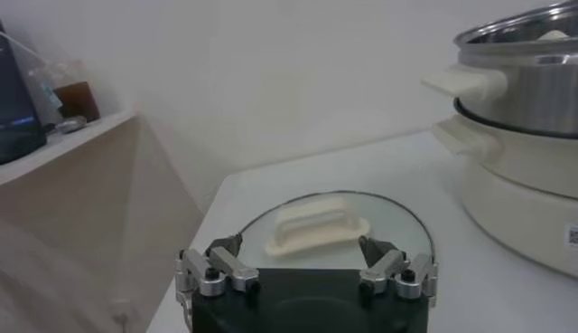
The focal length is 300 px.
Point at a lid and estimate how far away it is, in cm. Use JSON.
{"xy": [303, 235], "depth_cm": 37.3}
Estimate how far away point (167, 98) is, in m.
0.664
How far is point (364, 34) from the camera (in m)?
0.584
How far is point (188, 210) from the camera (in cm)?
78.7
